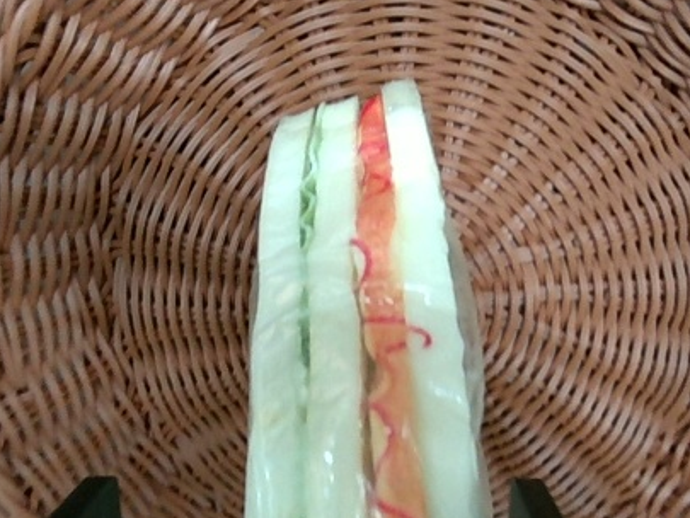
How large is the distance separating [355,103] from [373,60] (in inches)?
1.60

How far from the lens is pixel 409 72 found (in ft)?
0.748

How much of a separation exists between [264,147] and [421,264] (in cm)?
9.6

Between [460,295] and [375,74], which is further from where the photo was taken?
[375,74]

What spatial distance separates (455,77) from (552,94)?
3.4cm

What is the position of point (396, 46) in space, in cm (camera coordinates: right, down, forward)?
(1.8, -7.3, 22.8)

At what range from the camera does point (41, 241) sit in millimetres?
225

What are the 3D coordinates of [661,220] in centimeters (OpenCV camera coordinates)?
(10.9, -1.3, 22.3)

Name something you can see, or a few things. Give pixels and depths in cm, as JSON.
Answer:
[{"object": "basket", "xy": [672, 200], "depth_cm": 22.2}, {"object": "sandwich", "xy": [362, 387], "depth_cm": 14.6}]

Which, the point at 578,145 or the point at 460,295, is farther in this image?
the point at 578,145

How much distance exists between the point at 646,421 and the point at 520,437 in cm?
4.5

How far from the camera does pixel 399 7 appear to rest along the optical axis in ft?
0.734

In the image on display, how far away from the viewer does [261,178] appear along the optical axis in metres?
0.238

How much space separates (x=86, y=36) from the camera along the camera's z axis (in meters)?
0.205

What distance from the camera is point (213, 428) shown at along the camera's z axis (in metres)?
0.247

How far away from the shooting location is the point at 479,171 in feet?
0.759

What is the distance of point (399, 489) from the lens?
0.133m

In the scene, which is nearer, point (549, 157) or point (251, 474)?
point (251, 474)
